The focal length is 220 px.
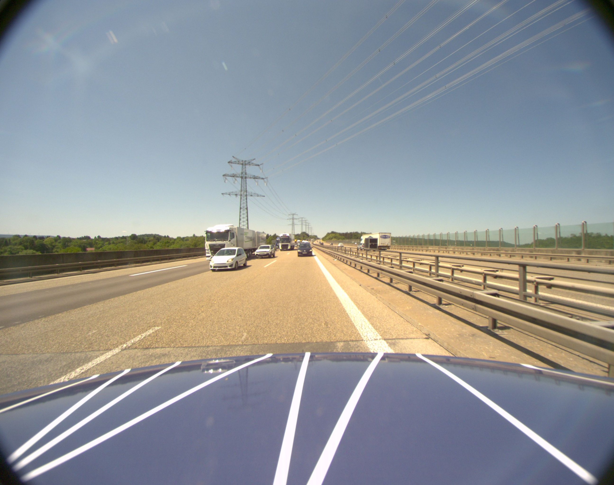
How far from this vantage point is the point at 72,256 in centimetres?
1500

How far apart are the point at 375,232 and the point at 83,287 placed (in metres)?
47.6

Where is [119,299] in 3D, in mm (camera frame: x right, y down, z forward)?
(-6462, 1871, 7363)

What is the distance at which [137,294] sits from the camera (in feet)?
26.7

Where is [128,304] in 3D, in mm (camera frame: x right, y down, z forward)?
(-5692, 1867, 6809)

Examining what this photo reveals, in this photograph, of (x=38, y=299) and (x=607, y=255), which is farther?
(x=607, y=255)

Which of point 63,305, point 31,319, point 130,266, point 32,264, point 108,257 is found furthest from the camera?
point 130,266

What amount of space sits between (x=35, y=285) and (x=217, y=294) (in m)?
11.1

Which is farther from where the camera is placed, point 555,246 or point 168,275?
point 555,246

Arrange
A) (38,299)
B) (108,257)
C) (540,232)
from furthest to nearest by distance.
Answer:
(540,232) → (108,257) → (38,299)

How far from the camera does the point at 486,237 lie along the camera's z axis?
95.2 feet

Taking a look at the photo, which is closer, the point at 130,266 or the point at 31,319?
the point at 31,319

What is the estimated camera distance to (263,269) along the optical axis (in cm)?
1486

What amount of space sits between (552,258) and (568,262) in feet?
6.71

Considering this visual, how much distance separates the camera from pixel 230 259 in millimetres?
13661

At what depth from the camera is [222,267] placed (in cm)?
1332

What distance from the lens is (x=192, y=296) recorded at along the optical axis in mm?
7564

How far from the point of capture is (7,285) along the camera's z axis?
1065cm

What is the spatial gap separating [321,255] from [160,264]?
16.8 meters

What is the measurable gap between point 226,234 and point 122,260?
874cm

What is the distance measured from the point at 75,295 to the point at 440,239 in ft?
149

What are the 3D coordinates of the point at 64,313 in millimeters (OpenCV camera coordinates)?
(-6739, 1896, 5956)

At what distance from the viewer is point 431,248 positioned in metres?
42.1
